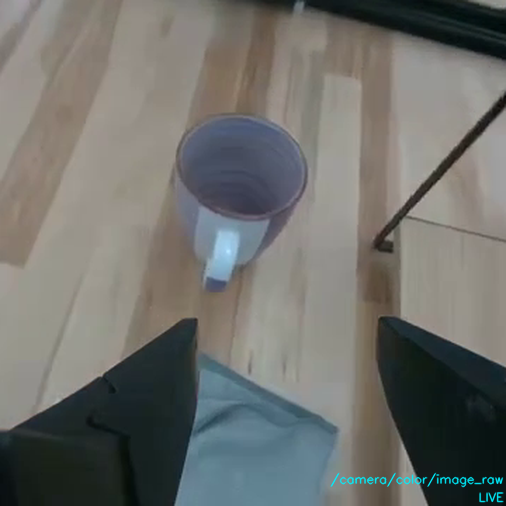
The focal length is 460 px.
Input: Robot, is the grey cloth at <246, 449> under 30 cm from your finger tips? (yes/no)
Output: yes
